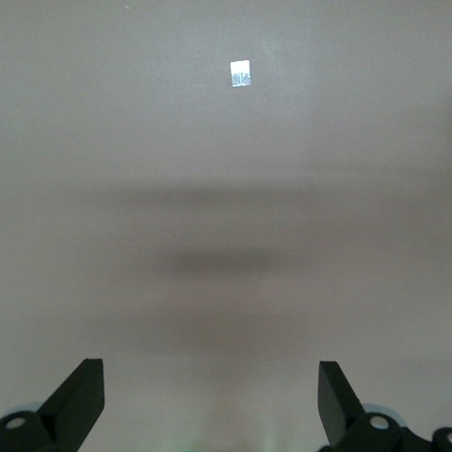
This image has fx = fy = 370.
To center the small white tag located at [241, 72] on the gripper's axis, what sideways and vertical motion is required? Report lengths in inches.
0.7 inches to the right, then 9.4 inches up
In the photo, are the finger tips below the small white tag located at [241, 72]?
yes
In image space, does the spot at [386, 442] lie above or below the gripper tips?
below
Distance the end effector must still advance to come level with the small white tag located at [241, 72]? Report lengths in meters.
approx. 0.330 meters
